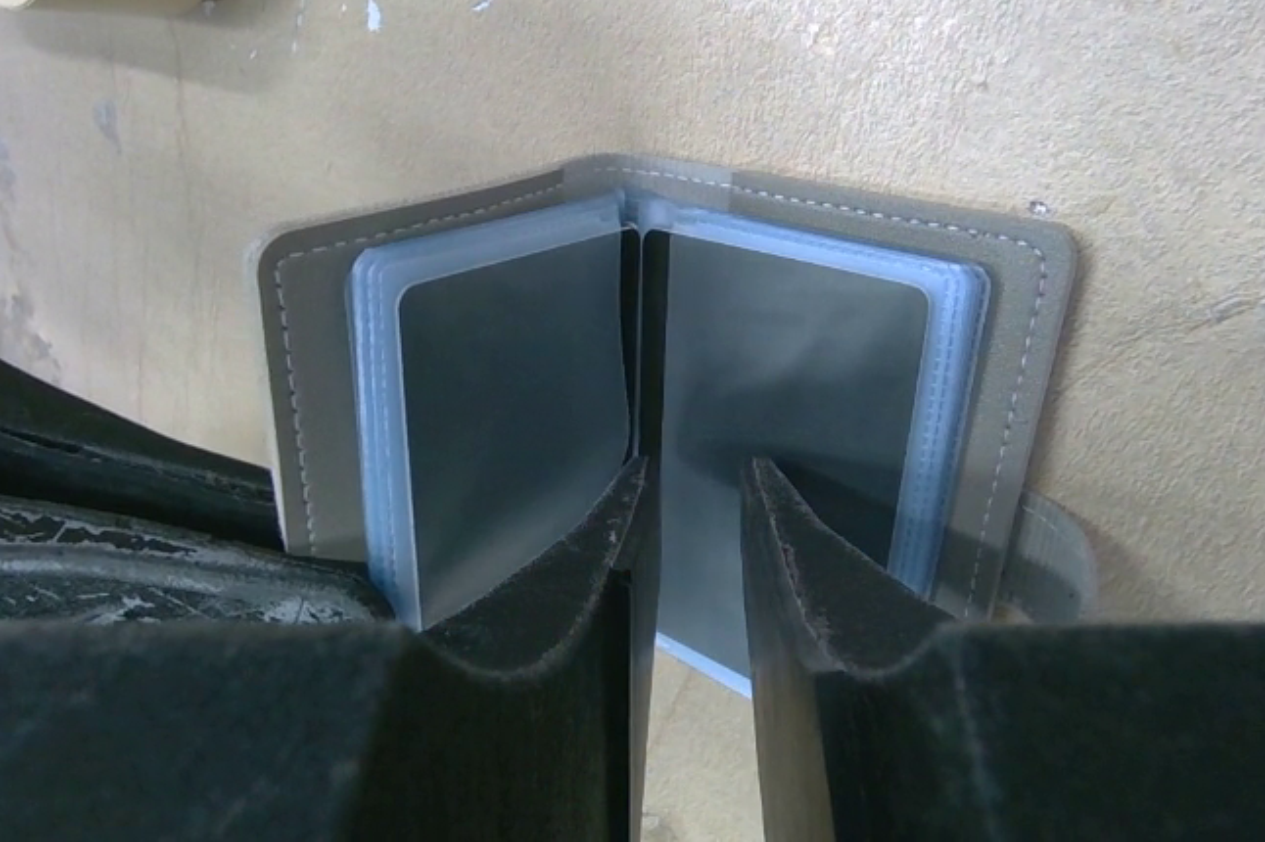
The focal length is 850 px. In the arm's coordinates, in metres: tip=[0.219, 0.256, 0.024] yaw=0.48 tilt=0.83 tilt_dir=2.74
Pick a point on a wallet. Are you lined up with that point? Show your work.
Wallet: pixel (684, 314)
Spot straight below the gripper: (732, 455)
Offset right in the image ≈ -0.009 m
Offset up in the image ≈ 0.025 m
Image right, in the arm's axes = (cos(yaw), sin(yaw)) = (cos(0.48), sin(0.48)) = (0.887, 0.462)
Image up, in the arm's axes = (-sin(yaw), cos(yaw)) = (-0.462, 0.887)
Move = offset right × image right + offset up × image up = -0.009 × (0.887, 0.462) + 0.025 × (-0.462, 0.887) = (-0.020, 0.018) m
Target = tip + move = (0.219, 0.256) + (-0.020, 0.018) = (0.199, 0.274) m
Distance to move = √((-0.020)² + 0.018²) = 0.027 m
Lined up (within 0.02 m)? 0.027 ≥ 0.02, so no
